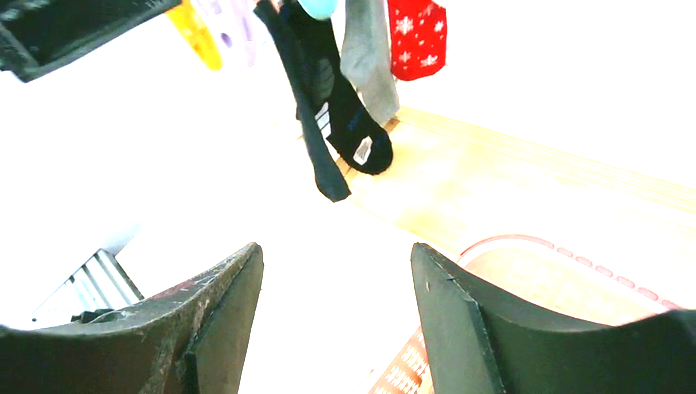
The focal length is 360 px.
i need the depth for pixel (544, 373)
about 5.4 cm
